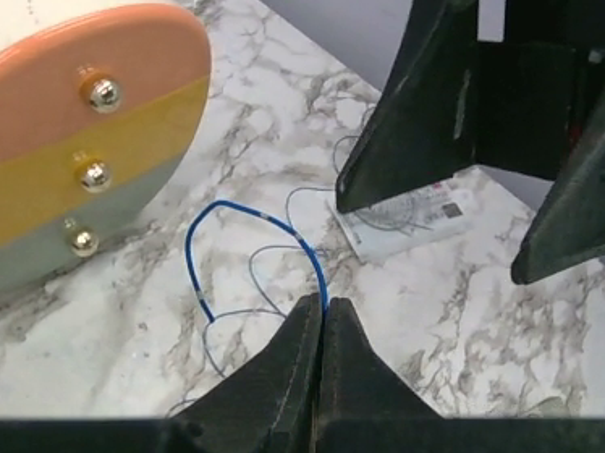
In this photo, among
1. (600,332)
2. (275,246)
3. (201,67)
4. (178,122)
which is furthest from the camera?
(600,332)

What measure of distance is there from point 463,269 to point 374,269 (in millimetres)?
114

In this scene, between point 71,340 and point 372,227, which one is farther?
point 372,227

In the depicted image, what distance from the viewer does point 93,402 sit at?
486 mm

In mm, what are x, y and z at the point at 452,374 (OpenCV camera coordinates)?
(147, 145, 611)

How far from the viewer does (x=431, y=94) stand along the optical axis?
0.737ft

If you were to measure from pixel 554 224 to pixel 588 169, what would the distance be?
0.02 metres

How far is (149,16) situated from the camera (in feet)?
1.25

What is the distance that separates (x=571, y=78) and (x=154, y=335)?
16.12 inches

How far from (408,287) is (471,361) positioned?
0.10m

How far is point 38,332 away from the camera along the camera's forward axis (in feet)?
1.65

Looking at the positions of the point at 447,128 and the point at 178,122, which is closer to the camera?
the point at 447,128

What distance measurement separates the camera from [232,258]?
0.60 meters

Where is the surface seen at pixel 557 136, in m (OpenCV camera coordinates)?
(0.093, -0.033, 0.224)

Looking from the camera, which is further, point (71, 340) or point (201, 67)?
point (71, 340)

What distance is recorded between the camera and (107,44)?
0.37 m

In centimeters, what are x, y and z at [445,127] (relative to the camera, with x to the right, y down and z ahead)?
(5.4, -3.7, 23.5)

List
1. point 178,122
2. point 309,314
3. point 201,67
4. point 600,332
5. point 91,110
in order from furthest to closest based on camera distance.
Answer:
point 600,332
point 178,122
point 201,67
point 91,110
point 309,314

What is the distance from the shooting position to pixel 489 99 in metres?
0.24

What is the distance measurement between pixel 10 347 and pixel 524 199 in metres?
0.62

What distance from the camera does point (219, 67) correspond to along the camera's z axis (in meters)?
0.75

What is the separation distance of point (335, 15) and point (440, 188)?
0.923 ft

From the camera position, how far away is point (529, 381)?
63.9 centimetres
